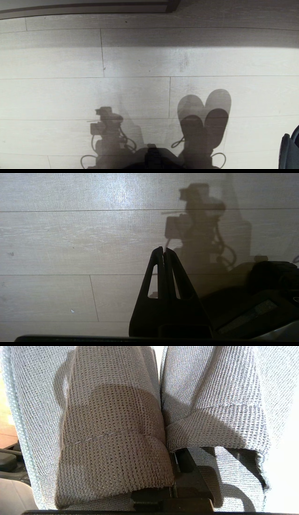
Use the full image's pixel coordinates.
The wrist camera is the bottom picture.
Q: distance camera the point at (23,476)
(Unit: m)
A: That's 0.244 meters.
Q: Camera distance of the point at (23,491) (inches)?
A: The depth is 9.3 inches.
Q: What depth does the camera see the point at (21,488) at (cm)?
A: Somewhere near 23.6 centimeters.
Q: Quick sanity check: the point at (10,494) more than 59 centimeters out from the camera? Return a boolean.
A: False
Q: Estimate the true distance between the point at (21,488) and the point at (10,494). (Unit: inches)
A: Best guess: 0.9 inches.
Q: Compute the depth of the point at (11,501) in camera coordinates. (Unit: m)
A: The point at (11,501) sits about 0.245 meters away.
